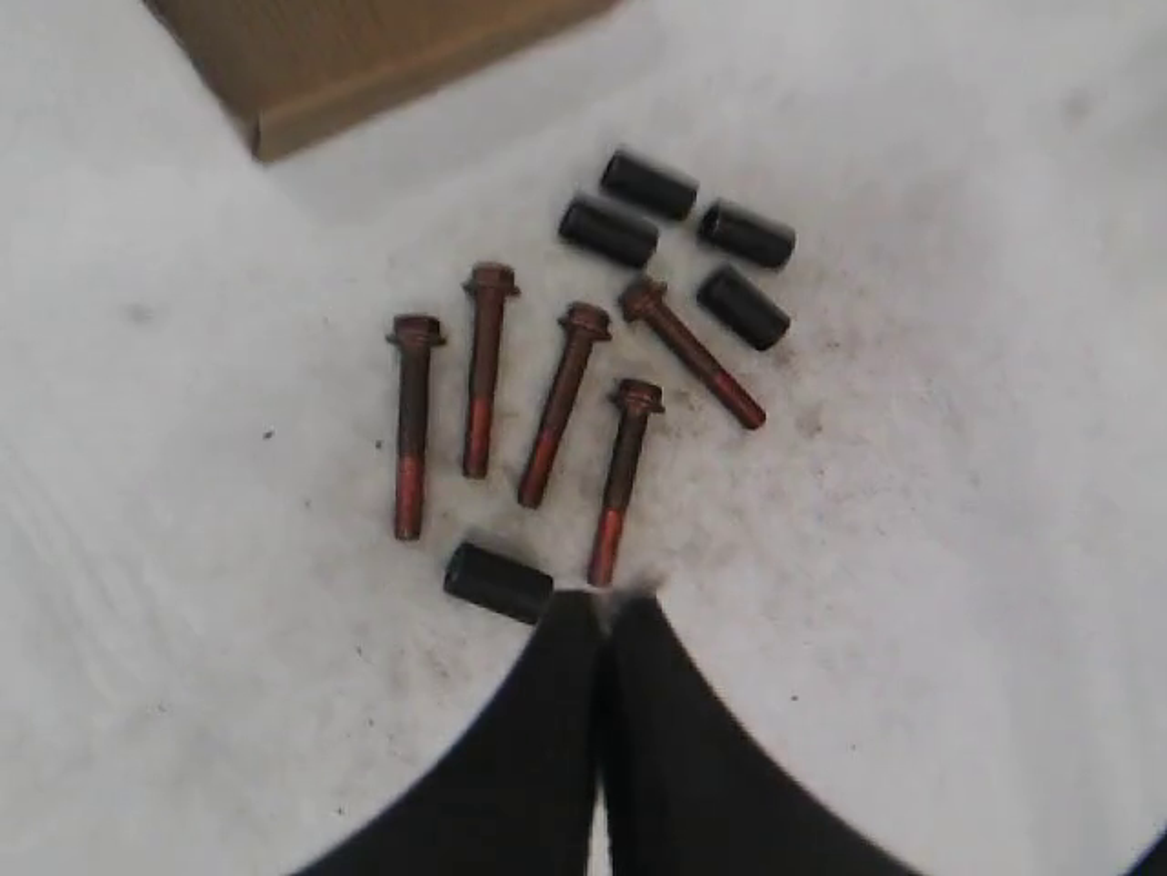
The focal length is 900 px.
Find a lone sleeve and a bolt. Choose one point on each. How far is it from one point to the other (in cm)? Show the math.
Lone sleeve: at (496, 581), depth ≈ 29.9 cm
Bolt: at (624, 479), depth ≈ 32.2 cm
Gap in the image plane ≈ 5.4 cm
Depth gap = 32.2 − 29.9 = 2.3 cm
Total distance = √(gap in the image plane² + depth gap²) = √(5.4² + 2.3²) = 5.9 cm
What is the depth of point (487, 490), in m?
0.316
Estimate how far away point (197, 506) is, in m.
0.286
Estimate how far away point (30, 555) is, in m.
0.270
